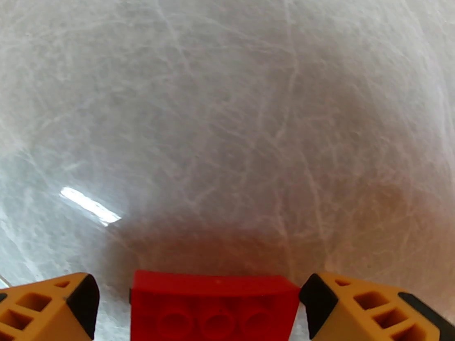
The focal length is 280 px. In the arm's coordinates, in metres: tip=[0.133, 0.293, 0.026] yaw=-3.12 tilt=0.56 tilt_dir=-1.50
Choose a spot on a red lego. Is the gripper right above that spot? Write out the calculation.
Red lego: pixel (171, 306)
Spot straight below the gripper: (202, 276)
Offset right in the picture ≈ -0.011 m
Offset up in the picture ≈ -0.010 m
Picture right, in the arm's axes = (cos(yaw), sin(yaw)) = (cos(-3.12), sin(-3.12)) = (-1.000, -0.022)
Picture up, in the arm's axes = (-sin(yaw), cos(yaw)) = (0.022, -1.000)
Move = offset right · picture right + offset up · picture up = -0.011 · (-1.000, -0.022) + (-0.010) · (0.022, -1.000) = (0.011, 0.010) m
Target = tip + move = (0.133, 0.293) + (0.011, 0.010) = (0.144, 0.303) m
Length of the move = √(0.011² + 0.010²) = 0.015 m
Lined up (within 0.02 m)? 0.015 < 0.02, so yes
